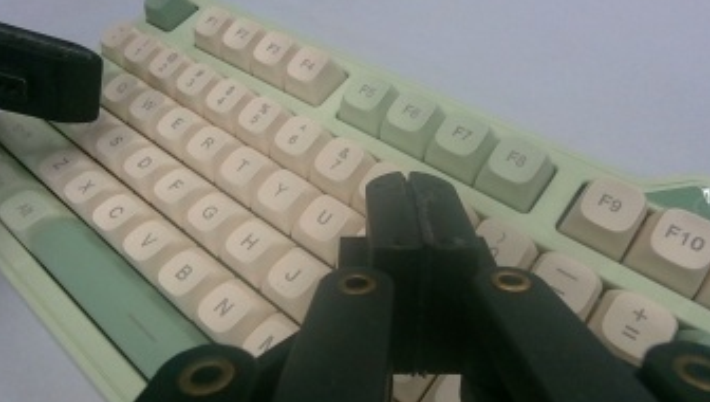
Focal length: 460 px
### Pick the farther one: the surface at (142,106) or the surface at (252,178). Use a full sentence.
Seen from the camera, of the surface at (142,106) and the surface at (252,178) the further one is the surface at (142,106).

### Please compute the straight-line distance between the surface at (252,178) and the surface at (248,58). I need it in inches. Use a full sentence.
Taking depth into account, the surface at (252,178) and the surface at (248,58) are 2.5 in apart.

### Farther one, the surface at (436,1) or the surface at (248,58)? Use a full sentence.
Comparing the surface at (248,58) and the surface at (436,1), the more distant object is the surface at (436,1).

